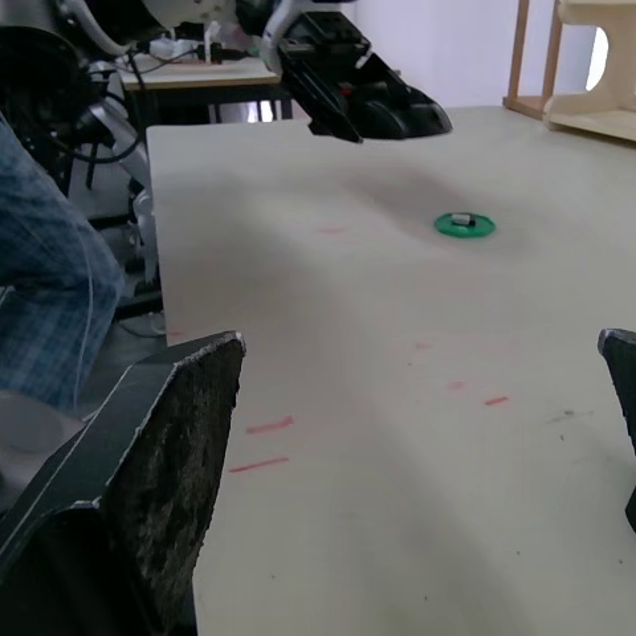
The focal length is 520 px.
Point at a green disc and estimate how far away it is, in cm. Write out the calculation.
Location: (463, 225)
Endpoints: (436, 225), (494, 225)
Size in the image = 494 - 436 = 58 px
Physical size ≈ 4.7 cm
Depth = focal length × physical size / size in the image = 520 × 4.7 / 58 = 42.1 cm
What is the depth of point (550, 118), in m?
0.752
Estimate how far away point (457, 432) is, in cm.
21.8
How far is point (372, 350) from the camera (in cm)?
27.0
